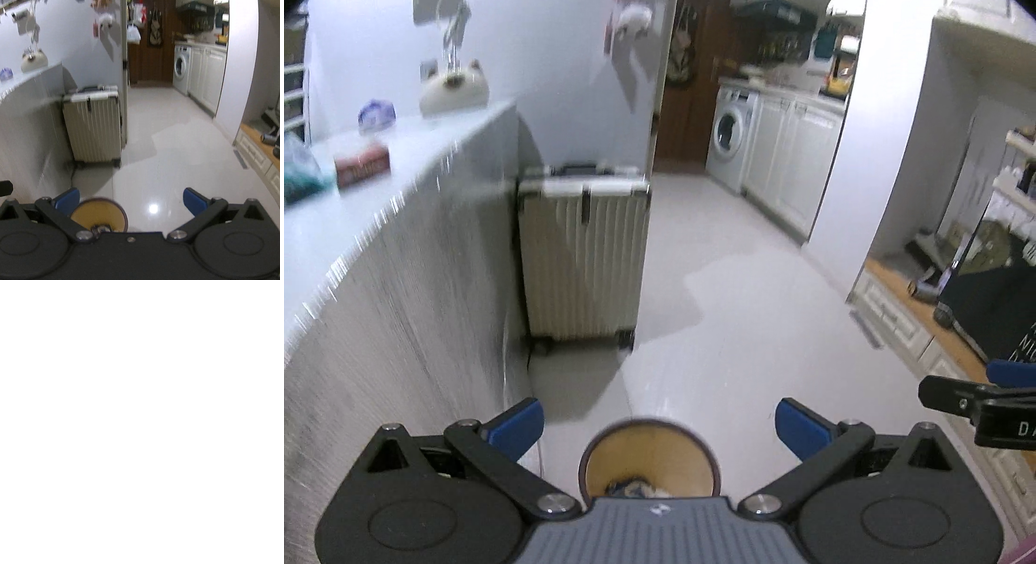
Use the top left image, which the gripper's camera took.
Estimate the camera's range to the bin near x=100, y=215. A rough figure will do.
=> 70 cm
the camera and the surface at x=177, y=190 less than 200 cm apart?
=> yes
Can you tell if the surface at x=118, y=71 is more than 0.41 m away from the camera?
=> yes
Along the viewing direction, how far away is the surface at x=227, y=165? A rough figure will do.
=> 120 cm
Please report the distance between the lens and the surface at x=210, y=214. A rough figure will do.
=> 7 cm
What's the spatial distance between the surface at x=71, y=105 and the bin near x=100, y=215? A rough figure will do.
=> 63 cm
